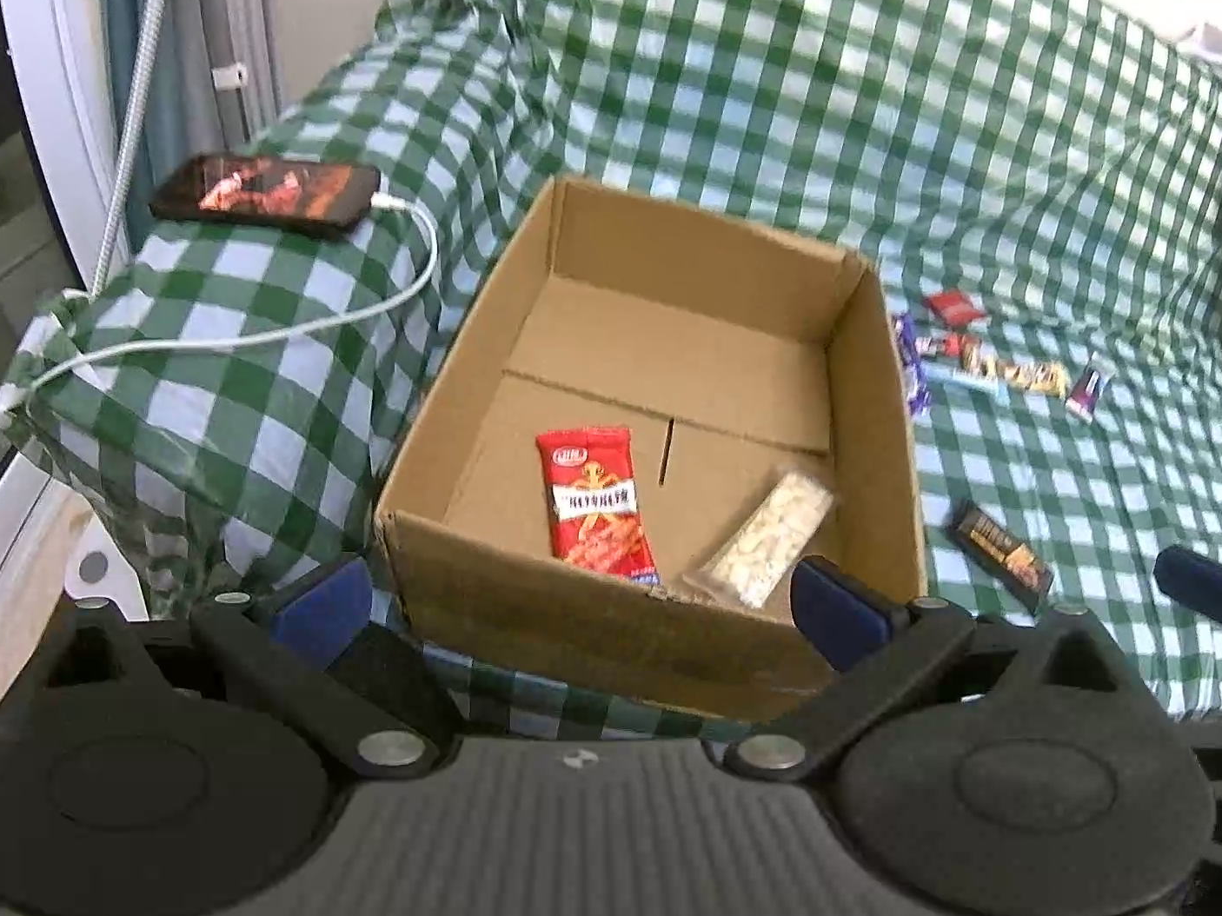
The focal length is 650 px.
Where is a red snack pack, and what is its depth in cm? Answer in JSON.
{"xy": [595, 527], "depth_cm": 40.2}
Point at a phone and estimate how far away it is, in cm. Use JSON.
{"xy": [310, 197], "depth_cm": 38.5}
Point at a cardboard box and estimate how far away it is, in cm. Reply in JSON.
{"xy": [740, 346], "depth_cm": 55.1}
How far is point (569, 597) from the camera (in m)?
0.297
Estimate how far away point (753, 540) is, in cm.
38.9
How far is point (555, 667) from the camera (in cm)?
35.8
